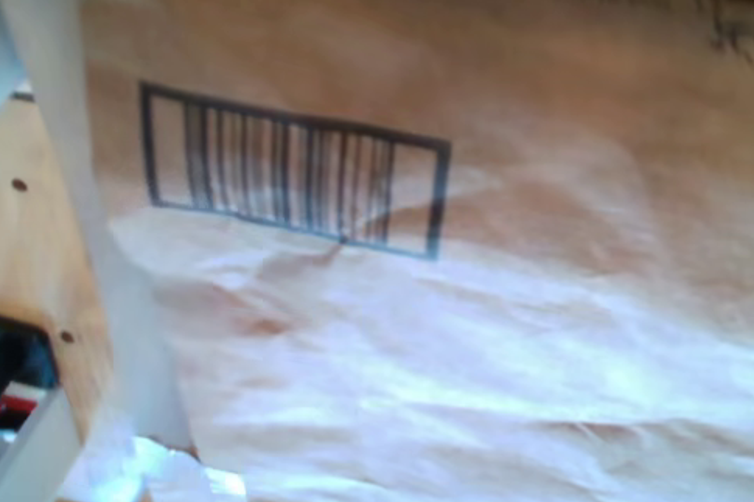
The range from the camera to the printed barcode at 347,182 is 23 cm.
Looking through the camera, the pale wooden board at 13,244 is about 45 cm away.
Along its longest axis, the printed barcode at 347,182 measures 8 cm.
